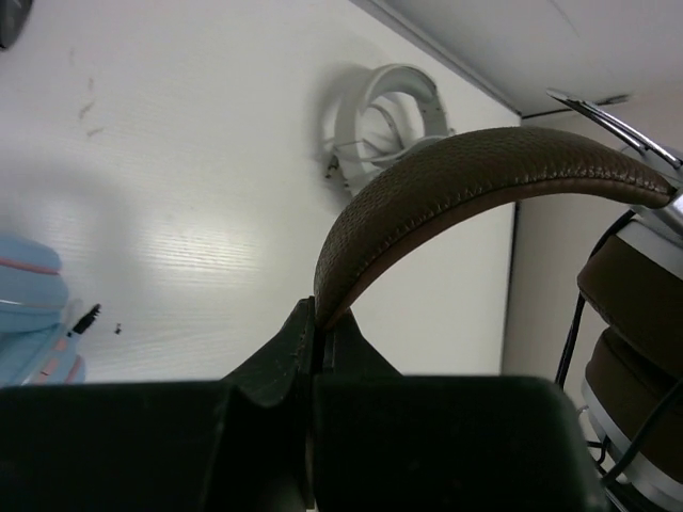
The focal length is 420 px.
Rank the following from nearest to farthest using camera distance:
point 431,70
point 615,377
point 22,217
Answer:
1. point 615,377
2. point 22,217
3. point 431,70

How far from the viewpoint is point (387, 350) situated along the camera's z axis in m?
0.59

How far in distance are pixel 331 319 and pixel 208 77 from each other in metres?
0.35

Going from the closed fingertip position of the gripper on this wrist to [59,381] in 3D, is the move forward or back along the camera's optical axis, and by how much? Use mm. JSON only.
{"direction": "forward", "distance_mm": 109}

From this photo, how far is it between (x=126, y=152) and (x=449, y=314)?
1.744ft

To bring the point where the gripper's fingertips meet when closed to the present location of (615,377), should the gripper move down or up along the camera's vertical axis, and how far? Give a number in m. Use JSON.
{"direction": "down", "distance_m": 0.027}

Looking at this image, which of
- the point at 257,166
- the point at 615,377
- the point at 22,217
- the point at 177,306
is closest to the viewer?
the point at 615,377

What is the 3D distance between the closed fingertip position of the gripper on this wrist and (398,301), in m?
0.46

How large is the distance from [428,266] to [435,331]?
0.356 feet

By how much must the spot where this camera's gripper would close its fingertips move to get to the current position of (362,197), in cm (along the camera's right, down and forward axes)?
(1.1, -3.5, -3.5)

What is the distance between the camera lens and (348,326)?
112 mm

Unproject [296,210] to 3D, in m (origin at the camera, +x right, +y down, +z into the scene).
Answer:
(-0.055, -0.051, 0.467)

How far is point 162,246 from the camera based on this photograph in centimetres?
36.8

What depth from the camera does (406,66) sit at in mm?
480

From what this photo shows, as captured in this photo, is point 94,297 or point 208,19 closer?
point 94,297

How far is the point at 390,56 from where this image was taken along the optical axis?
1.844 ft

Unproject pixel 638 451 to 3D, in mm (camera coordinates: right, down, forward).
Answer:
(106, 71, 150)

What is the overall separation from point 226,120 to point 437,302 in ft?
1.39

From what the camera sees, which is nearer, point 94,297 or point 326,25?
point 94,297

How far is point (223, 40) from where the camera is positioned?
15.61 inches

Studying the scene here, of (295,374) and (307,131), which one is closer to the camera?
(295,374)

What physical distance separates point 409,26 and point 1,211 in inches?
21.70

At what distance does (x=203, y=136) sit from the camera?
1.273ft

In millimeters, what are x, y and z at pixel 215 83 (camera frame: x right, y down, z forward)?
(-123, -163, 393)

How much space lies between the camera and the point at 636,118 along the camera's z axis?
81.6cm

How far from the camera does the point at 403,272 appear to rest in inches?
23.81

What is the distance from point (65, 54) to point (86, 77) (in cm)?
1.9
